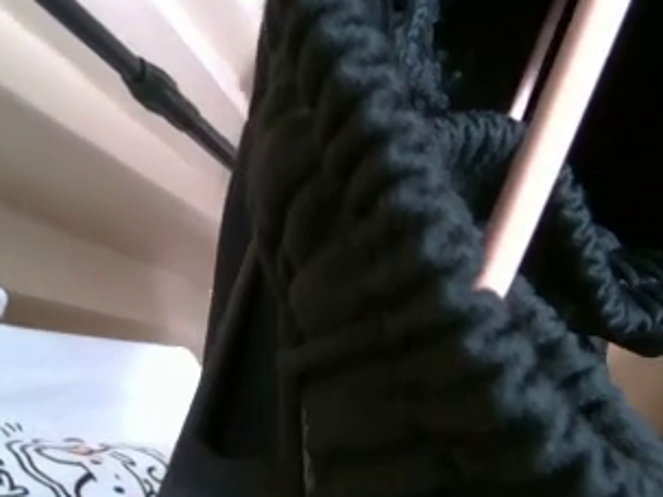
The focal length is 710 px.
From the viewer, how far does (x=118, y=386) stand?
0.832 m

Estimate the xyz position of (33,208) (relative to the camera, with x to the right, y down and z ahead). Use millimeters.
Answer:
(-376, -51, 867)

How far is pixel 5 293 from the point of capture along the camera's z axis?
786 millimetres

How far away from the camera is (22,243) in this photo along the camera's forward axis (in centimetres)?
83.8

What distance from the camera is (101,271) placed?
98.3 cm

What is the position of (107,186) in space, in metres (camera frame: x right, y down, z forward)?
(-0.307, -0.085, 0.951)

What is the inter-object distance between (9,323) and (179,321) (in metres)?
0.406

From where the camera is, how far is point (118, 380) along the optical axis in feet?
2.753

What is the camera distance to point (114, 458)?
2.188 feet

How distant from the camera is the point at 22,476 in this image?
0.538m

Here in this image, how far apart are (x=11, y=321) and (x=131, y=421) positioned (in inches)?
7.07

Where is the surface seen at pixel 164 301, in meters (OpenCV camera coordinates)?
(-0.274, 0.086, 1.134)

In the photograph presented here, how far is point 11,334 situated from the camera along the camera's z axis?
716 millimetres

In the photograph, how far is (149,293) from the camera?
1.096 m
